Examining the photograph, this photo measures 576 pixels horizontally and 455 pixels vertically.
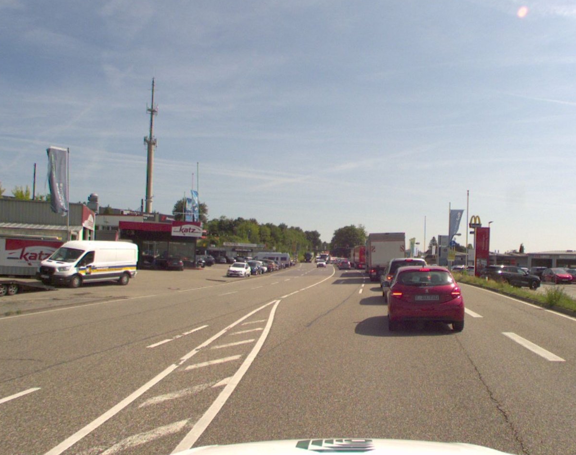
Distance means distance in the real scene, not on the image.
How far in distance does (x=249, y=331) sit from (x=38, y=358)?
422cm

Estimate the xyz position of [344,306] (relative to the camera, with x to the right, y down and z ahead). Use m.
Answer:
(2.05, 2.79, 16.24)

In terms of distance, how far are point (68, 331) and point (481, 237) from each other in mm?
31540

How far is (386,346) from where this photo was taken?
843 centimetres

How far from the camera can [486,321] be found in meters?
11.4

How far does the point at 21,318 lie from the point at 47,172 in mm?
16541

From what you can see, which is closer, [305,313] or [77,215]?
[305,313]

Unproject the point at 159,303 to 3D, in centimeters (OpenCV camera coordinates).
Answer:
(-511, 310, 1936)

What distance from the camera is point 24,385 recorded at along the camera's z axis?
6.27 meters

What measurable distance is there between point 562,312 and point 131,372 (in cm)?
1238

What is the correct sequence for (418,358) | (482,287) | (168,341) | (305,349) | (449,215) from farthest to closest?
1. (449,215)
2. (482,287)
3. (168,341)
4. (305,349)
5. (418,358)

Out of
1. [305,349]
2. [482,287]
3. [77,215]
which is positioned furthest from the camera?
[77,215]

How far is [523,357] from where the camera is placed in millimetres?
6980

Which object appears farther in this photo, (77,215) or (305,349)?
(77,215)

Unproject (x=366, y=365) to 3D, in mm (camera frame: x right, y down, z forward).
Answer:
(1205, 2053, 6838)

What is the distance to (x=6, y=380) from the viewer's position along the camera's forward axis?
6.60 m

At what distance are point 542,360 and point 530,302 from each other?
37.4 ft

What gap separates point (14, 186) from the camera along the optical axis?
206 ft

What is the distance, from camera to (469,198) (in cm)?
4040

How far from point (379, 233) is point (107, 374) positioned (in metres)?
29.0

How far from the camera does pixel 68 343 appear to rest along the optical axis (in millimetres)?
9626

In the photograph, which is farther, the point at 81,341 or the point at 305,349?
the point at 81,341

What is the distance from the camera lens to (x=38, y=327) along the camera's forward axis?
1237 cm
